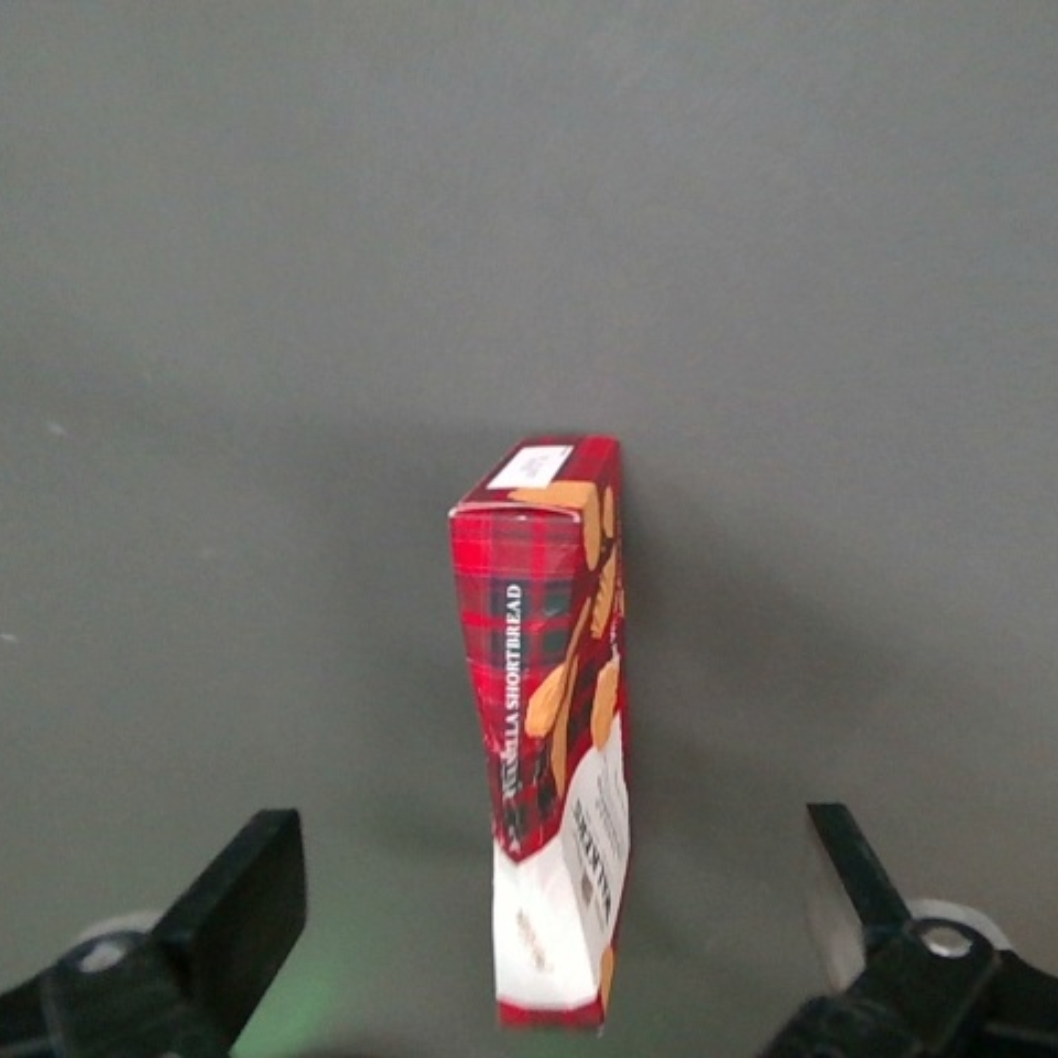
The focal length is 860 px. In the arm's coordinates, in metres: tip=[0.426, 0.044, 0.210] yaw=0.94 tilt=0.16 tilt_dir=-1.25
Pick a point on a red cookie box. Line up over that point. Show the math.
Red cookie box: pixel (549, 662)
Going straight down, the gripper lands at: (616, 543)
Gap right in the image ≈ -0.017 m
Gap up in the image ≈ -0.021 m
Image right, in the arm's axes = (cos(yaw), sin(yaw)) = (cos(0.94), sin(0.94)) = (0.590, 0.808)
Image up, in the arm's axes = (-sin(yaw), cos(yaw)) = (-0.808, 0.590)
Move = gap right · image right + gap up · image up = -0.017 · (0.590, 0.808) + (-0.021) · (-0.808, 0.590) = (0.007, -0.026) m
Target = tip + move = (0.426, 0.044) + (0.007, -0.026) = (0.433, 0.018) m
Length of the move = √(0.007² + (-0.026)²) = 0.027 m
Lined up to begin with (within 0.02 m)? 0.027 ≥ 0.02, so no
